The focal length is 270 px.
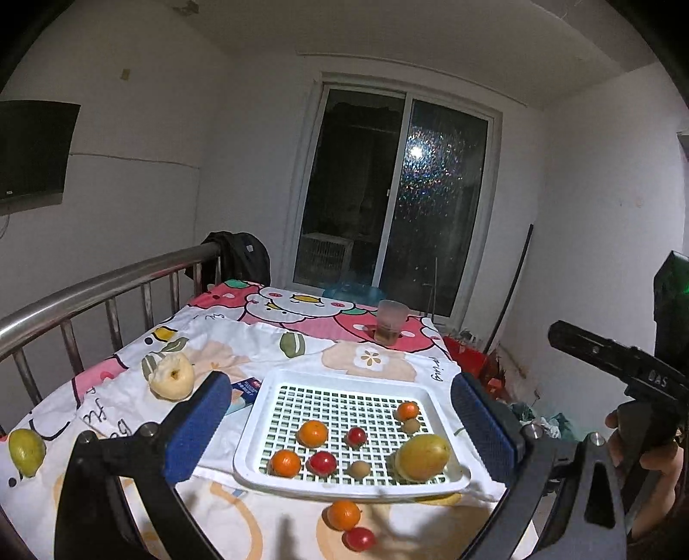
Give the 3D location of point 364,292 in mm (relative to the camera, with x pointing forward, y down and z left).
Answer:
(2187, -38, -201)

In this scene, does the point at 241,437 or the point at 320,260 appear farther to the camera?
the point at 320,260

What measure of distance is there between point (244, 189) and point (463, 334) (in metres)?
2.207

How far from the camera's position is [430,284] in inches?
85.93

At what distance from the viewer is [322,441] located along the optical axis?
13.08 inches

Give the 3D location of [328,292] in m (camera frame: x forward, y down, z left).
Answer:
(2.154, -0.037, 0.092)

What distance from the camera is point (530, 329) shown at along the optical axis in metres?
1.644

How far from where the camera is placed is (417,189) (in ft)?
6.474

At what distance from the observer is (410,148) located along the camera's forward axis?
1880 mm

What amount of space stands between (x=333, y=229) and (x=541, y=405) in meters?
2.142

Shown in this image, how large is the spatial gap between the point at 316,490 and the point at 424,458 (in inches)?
5.42

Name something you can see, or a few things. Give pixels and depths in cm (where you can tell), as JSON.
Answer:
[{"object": "patterned tablecloth", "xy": [241, 344], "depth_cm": 55.7}, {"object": "small red tomato-like fruit", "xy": [359, 538]}, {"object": "pale yellow apple", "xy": [172, 381], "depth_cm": 34.3}, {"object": "small round orange mandarin", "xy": [343, 514], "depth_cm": 22.1}, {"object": "green-yellow fruit", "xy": [26, 450]}, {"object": "white plastic lattice tray", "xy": [344, 411], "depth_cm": 42.6}]

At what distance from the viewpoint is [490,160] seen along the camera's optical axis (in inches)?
69.01

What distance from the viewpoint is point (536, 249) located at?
169.9 centimetres

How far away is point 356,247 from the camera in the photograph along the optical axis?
2.238 m

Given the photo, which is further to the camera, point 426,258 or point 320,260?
point 320,260

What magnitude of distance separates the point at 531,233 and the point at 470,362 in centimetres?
121.6
